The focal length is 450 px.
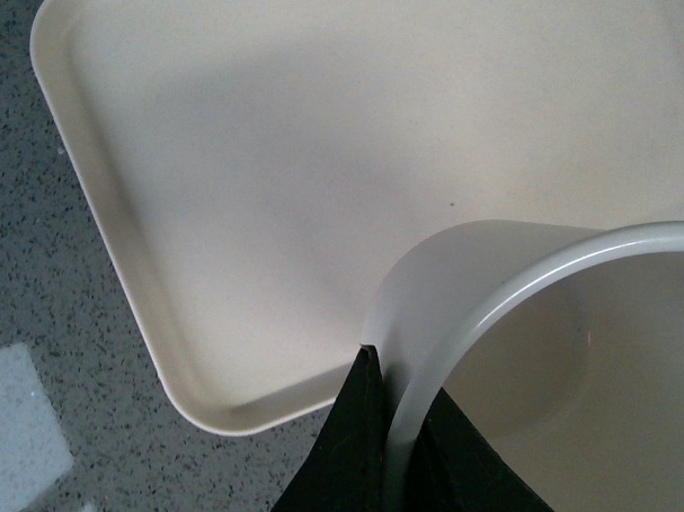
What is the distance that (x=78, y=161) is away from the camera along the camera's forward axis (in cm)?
20.1

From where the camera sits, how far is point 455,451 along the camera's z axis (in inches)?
2.62

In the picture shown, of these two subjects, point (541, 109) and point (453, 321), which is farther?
point (541, 109)

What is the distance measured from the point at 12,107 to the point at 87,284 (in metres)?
0.09

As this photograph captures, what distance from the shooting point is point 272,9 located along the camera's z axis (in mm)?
217

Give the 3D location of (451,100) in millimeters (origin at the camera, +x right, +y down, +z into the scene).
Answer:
(53, -75, 219)

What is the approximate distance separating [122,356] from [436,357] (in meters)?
0.19

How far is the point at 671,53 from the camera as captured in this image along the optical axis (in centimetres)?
22.5

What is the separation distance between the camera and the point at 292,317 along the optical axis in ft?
0.70

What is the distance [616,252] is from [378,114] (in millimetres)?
167

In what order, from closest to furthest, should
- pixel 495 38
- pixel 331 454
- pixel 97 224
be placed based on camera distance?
pixel 331 454 < pixel 97 224 < pixel 495 38

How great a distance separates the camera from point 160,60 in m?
0.21

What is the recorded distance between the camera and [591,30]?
0.22 metres

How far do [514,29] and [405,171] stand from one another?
0.09 metres

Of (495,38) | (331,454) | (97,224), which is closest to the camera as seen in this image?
(331,454)

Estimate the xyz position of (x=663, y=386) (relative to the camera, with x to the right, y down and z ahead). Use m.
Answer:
(0.091, 0.037, 0.125)

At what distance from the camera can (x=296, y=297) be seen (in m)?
0.21

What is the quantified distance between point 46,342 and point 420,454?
20.3cm

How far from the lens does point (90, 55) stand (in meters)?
0.21

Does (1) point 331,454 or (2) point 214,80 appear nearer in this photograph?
(1) point 331,454

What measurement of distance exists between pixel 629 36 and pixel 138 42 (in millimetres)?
240

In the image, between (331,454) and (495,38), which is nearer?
(331,454)

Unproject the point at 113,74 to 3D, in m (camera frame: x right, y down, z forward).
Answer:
(-0.108, -0.086, 0.213)
